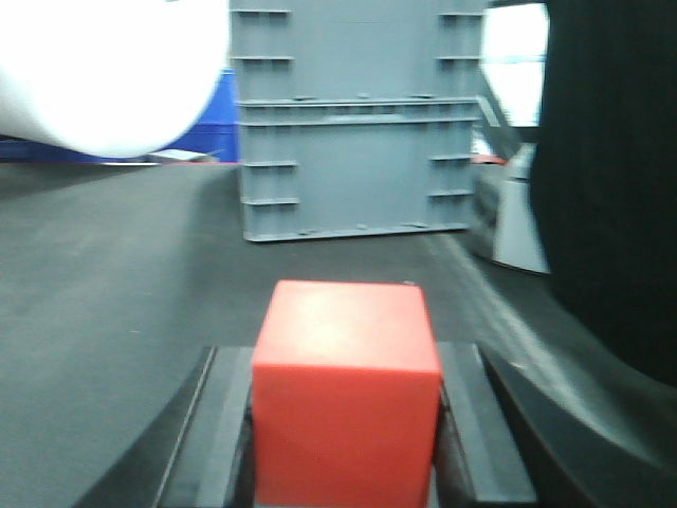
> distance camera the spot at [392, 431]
9.4 centimeters.
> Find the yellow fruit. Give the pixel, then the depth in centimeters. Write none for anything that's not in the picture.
none
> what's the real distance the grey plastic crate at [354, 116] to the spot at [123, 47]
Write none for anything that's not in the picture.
approx 67.1 centimeters
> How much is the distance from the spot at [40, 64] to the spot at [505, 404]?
I'd say 123.5 centimeters.
